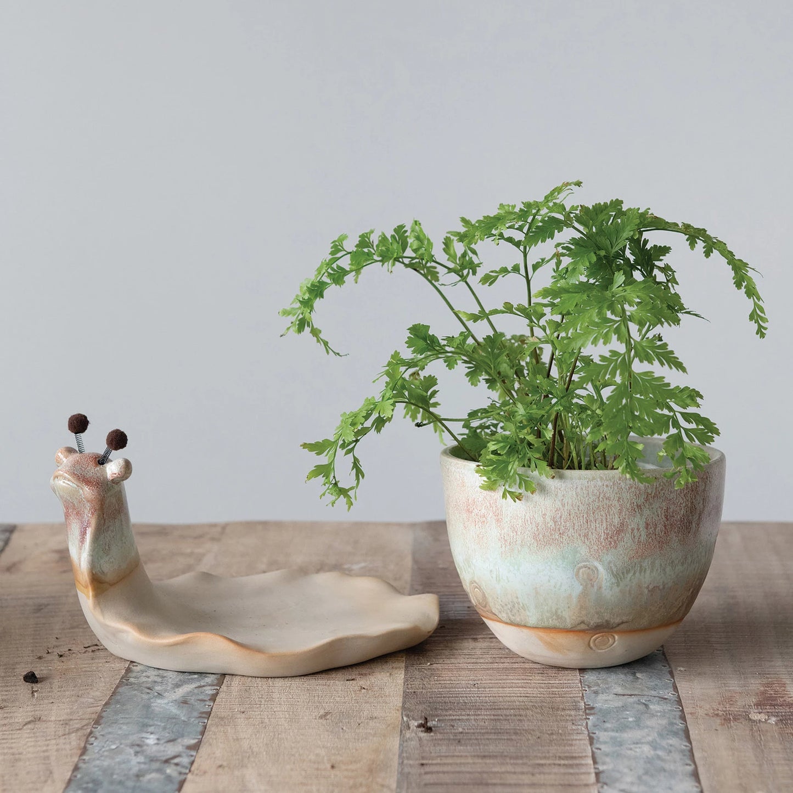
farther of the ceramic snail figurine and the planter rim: The ceramic snail figurine
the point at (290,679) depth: 692mm
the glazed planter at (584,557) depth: 661mm
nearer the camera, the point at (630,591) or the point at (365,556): The point at (630,591)
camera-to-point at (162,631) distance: 706mm
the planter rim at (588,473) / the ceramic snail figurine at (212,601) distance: 227mm
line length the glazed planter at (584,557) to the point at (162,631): 208mm
